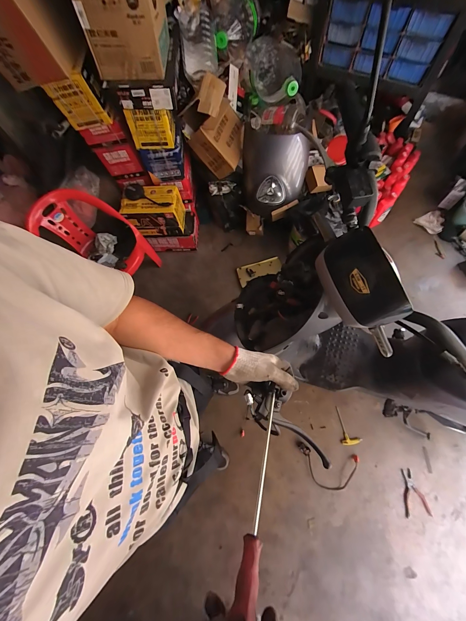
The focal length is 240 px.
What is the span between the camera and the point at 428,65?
147.3cm

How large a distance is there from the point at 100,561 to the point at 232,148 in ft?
5.651

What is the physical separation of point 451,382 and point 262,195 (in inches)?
49.44

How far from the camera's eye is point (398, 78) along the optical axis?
1.562 m

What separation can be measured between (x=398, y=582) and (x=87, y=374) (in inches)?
70.42

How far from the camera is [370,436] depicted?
4.281ft

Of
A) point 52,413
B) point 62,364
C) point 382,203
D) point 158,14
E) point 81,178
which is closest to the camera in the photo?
point 52,413

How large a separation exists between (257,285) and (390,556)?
143.0cm

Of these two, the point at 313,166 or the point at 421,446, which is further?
the point at 313,166

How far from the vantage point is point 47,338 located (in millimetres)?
200

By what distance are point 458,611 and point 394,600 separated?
0.267 m

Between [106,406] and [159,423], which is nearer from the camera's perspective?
[106,406]

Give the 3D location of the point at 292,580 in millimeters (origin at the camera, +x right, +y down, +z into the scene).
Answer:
(286, 1291, 1164)

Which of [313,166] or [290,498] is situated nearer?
[290,498]

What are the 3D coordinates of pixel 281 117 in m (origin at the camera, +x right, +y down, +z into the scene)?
(0.278, -1.103, 1.390)

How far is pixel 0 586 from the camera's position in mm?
149

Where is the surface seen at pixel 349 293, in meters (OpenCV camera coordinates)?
(0.262, -0.039, 0.551)

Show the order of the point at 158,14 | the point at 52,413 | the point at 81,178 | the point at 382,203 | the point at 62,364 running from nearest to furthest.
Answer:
the point at 52,413 → the point at 62,364 → the point at 158,14 → the point at 81,178 → the point at 382,203

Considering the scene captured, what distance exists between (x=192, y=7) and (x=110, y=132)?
2.225 ft

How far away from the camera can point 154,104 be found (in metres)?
1.013

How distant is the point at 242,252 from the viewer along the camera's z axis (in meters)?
1.726

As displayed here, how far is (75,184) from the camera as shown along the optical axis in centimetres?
144.7

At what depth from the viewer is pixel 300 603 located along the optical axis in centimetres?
114.2
